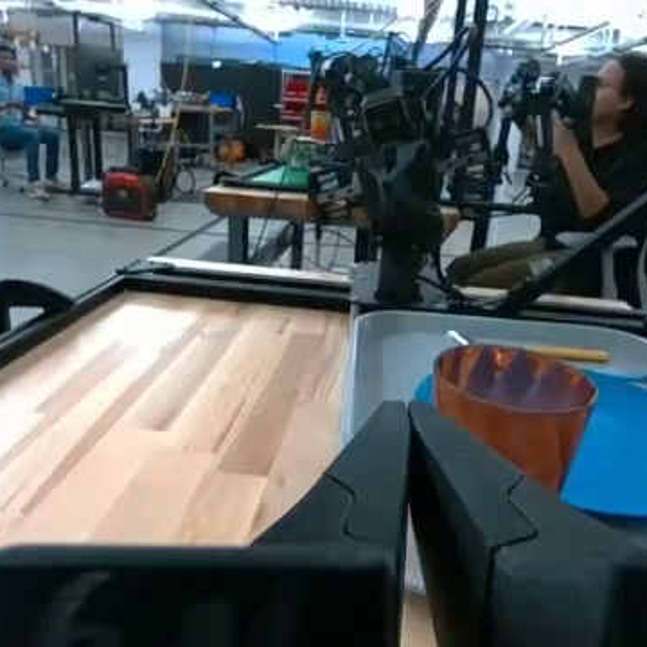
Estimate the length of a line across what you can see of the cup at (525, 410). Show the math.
Physical size ~ 9.0 cm
Edge pixels: (435, 365), (579, 437)
Apparent size = sqrt((579 - 435)**2 + (437 - 365)**2) = 161 px
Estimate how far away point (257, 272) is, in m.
0.863
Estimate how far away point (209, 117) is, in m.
4.987
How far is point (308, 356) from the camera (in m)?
0.628
